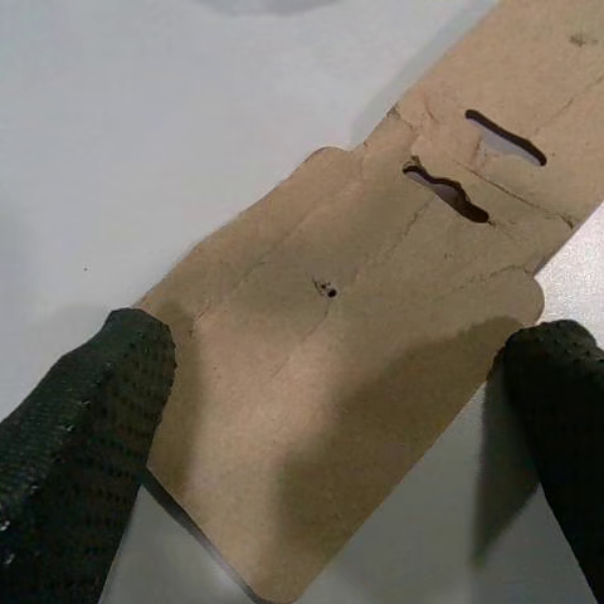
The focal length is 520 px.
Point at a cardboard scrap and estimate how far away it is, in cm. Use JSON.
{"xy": [346, 313], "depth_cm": 10.0}
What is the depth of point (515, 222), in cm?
10.7
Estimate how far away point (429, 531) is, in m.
0.093
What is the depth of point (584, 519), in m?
0.075
